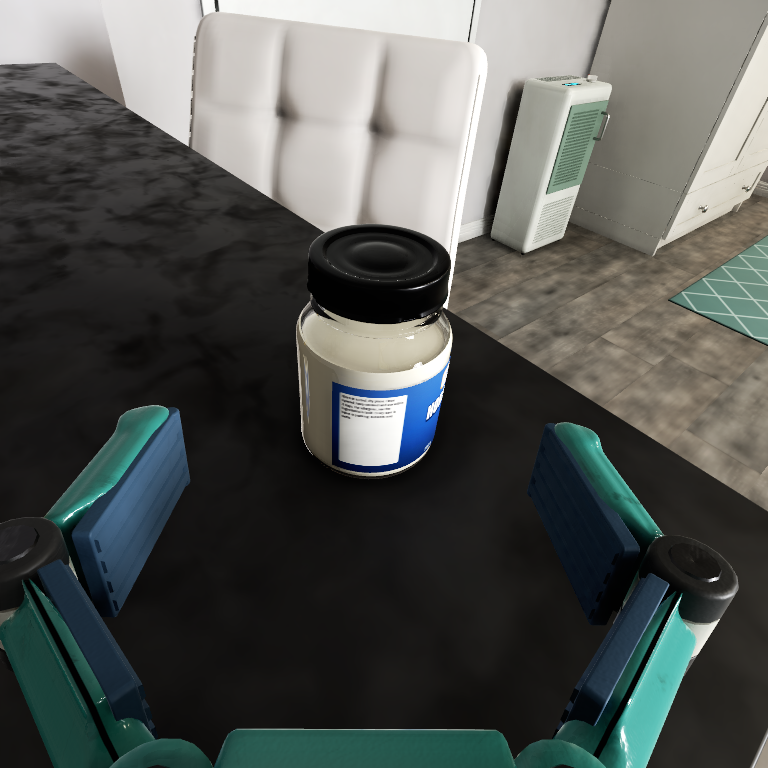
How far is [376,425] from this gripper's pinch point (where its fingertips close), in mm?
44

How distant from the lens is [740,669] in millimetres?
158

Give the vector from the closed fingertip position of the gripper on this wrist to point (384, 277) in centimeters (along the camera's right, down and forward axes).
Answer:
(0.6, -5.2, 2.0)

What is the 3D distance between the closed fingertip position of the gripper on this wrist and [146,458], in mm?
54

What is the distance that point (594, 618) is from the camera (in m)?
0.104

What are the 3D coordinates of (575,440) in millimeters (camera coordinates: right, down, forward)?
(48, 14, 123)

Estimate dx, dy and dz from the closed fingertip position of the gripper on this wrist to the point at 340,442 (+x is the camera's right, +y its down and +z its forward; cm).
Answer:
(-1.1, 0.4, 5.2)

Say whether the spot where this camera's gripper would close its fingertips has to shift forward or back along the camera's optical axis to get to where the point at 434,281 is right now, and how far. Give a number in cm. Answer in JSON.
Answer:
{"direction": "forward", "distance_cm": 2.0}

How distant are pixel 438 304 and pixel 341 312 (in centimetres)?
3.3

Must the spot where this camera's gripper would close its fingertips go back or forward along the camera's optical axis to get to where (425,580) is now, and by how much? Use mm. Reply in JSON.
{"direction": "forward", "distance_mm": 38}

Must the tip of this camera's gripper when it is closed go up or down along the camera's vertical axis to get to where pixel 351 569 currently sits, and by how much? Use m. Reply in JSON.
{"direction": "down", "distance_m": 0.048}

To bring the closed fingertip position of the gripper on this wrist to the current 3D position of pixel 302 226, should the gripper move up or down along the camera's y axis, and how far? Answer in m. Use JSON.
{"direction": "up", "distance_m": 0.144}

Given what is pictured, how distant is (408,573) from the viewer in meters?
0.174

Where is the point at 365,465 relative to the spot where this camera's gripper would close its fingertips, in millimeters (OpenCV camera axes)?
(-2, 14, 58)

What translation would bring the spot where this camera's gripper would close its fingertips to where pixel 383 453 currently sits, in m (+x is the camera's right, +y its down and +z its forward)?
(0.005, 0.009, 0.055)

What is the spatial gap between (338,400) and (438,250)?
0.063 m

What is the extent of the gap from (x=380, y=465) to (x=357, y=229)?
0.091 metres

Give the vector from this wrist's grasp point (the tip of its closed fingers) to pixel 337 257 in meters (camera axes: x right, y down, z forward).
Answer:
(-0.010, -0.061, 0.028)

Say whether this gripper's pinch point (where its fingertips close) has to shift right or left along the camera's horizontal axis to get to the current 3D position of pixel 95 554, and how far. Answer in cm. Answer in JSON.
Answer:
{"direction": "left", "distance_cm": 4.8}

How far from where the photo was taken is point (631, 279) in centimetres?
197.9
